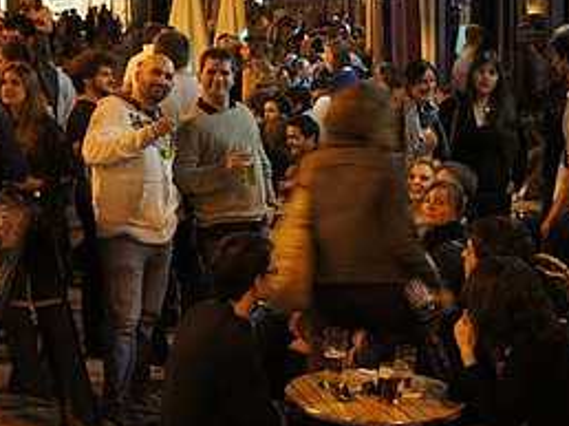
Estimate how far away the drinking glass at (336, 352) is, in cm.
569.5
